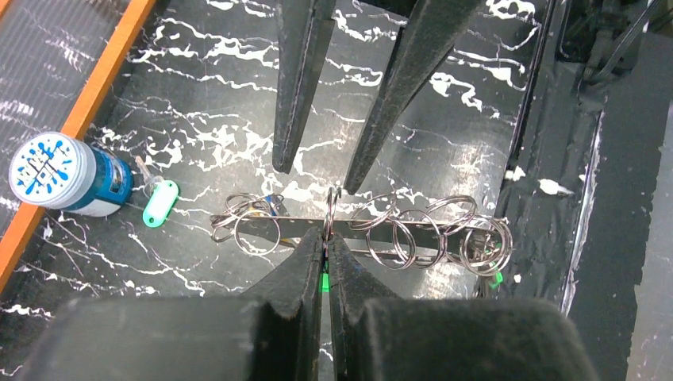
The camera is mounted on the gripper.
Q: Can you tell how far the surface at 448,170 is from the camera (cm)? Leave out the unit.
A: 32.4
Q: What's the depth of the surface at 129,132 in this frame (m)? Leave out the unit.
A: 0.363
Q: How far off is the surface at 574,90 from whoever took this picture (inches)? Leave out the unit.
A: 13.0
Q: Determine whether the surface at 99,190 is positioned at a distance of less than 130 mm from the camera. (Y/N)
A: N.
